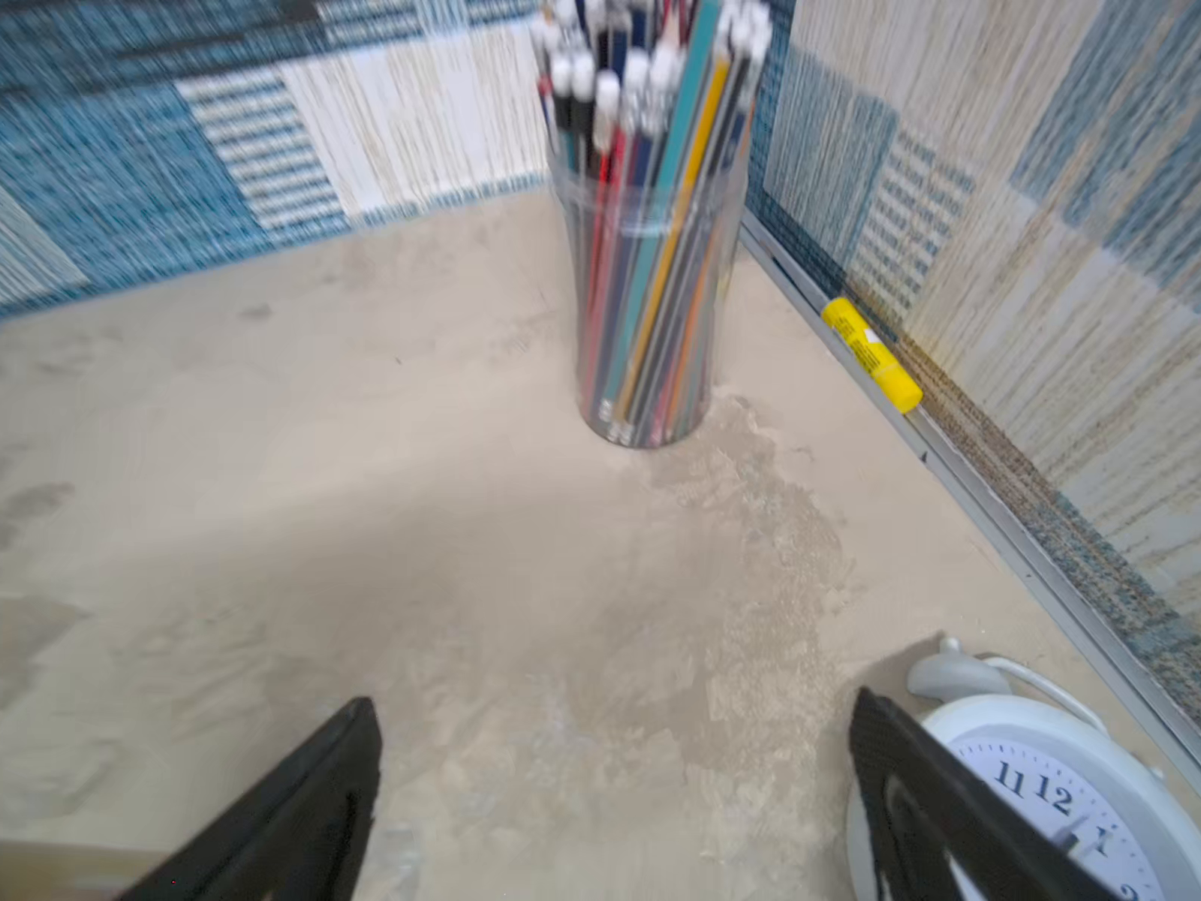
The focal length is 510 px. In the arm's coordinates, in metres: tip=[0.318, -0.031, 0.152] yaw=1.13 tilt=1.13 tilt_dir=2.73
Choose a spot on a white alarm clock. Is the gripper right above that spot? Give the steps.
White alarm clock: pixel (1038, 795)
Going straight down, the gripper lands at: (638, 807)
Gap right in the picture ≈ 0.145 m
Gap up in the picture ≈ 0.003 m
Picture right, in the arm's axes = (cos(yaw), sin(yaw)) = (cos(1.13), sin(1.13)) = (0.427, 0.904)
Picture up, in the arm's axes = (-sin(yaw), cos(yaw)) = (-0.904, 0.427)
Move = gap right · picture right + gap up · picture up = 0.145 · (0.427, 0.904) + 0.003 · (-0.904, 0.427) = (0.059, 0.132) m
New position = tip + move = (0.318, -0.031) + (0.059, 0.132) = (0.377, 0.101) m
Length of the move = √(0.059² + 0.132²) = 0.145 m
Lined up (within 0.02 m)? 0.145 ≥ 0.02, so no
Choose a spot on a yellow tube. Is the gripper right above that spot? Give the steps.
Yellow tube: pixel (870, 355)
Going straight down, the gripper lands at: (638, 807)
Gap right in the picture ≈ 0.170 m
Gap up in the picture ≈ 0.257 m
Picture right, in the arm's axes = (cos(yaw), sin(yaw)) = (cos(1.13), sin(1.13)) = (0.427, 0.904)
Picture up, in the arm's axes = (-sin(yaw), cos(yaw)) = (-0.904, 0.427)
Move = gap right · picture right + gap up · picture up = 0.170 · (0.427, 0.904) + 0.257 · (-0.904, 0.427) = (-0.160, 0.263) m
New position = tip + move = (0.318, -0.031) + (-0.160, 0.263) = (0.158, 0.232) m
Length of the move = √((-0.160)² + 0.263²) = 0.308 m
Lined up (within 0.02 m)? 0.308 ≥ 0.02, so no
